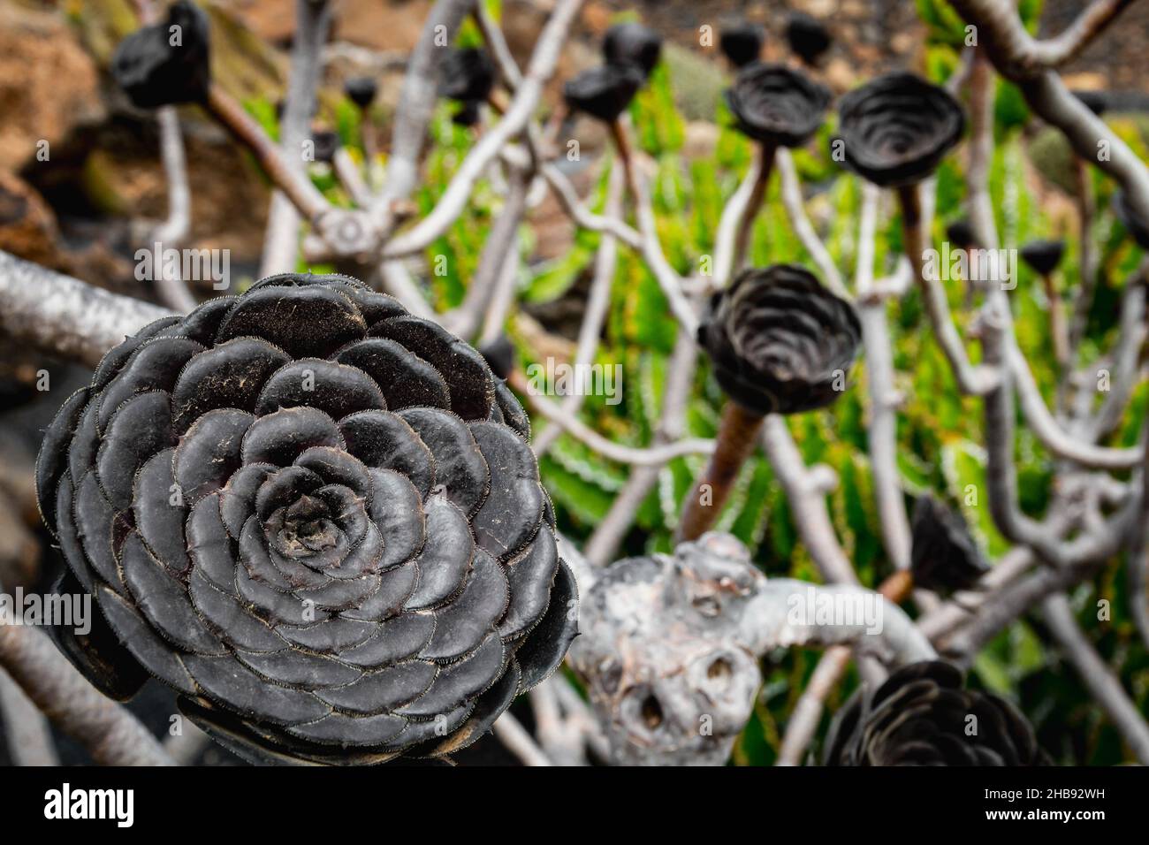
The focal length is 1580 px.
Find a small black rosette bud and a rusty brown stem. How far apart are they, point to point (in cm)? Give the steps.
Small black rosette bud: at (780, 340), depth: about 65.0 cm
Rusty brown stem: at (719, 470), depth: about 69.2 cm
Difference in the image plane: about 5.9 cm
Depth difference = 69.2 - 65.0 = 4.2 cm
Distance = sqrt(difference in the image plane^2 + depth difference^2) = sqrt(5.9^2 + 4.2^2) = 7.2 cm
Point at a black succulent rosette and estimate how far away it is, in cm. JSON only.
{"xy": [308, 523], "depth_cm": 49.1}
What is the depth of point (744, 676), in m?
0.62
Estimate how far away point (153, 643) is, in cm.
48.7
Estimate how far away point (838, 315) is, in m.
0.66
